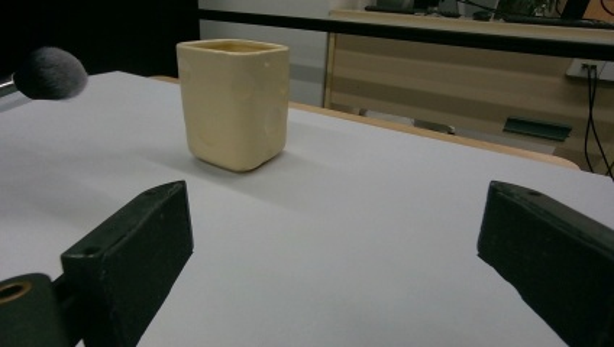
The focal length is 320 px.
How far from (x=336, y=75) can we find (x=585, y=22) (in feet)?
3.240

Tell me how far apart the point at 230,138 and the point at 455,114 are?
1.303 m

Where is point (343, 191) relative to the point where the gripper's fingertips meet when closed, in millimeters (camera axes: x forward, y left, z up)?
(169, -25, -10)

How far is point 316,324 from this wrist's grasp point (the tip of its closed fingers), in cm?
8.6

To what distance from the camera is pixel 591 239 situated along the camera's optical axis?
2.49 inches

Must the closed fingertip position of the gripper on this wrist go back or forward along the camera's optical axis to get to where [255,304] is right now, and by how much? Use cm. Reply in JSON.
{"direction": "forward", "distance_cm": 5.8}

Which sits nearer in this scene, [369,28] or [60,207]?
[60,207]

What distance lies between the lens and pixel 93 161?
11.94 inches

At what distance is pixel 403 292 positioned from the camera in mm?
183

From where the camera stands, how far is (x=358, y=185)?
29.2cm

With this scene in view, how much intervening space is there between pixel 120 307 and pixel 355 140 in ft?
1.144

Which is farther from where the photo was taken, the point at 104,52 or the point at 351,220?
the point at 104,52

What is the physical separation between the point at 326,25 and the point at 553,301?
119.0cm

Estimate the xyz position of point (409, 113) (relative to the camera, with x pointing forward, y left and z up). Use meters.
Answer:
(1.436, -0.469, 0.273)

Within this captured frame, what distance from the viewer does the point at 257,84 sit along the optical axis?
0.259 metres

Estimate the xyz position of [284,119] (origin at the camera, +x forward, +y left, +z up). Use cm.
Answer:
(31.6, 2.2, 5.4)

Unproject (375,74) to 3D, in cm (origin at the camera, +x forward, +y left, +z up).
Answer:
(142.8, -31.5, 45.0)

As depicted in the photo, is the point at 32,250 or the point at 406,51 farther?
the point at 406,51

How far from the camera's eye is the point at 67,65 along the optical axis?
213 millimetres

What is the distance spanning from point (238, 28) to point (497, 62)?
120.8 cm

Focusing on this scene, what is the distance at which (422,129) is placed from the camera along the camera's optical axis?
0.499m

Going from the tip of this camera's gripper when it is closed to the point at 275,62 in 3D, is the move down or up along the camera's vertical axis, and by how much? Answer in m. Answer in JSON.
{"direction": "up", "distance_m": 0.103}

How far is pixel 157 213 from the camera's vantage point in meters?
0.073

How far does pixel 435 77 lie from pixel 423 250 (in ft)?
4.191

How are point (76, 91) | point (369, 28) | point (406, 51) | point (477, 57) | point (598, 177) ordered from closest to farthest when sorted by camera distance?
1. point (76, 91)
2. point (598, 177)
3. point (369, 28)
4. point (477, 57)
5. point (406, 51)

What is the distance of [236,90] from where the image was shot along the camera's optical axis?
252mm

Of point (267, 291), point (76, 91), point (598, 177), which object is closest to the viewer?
point (267, 291)
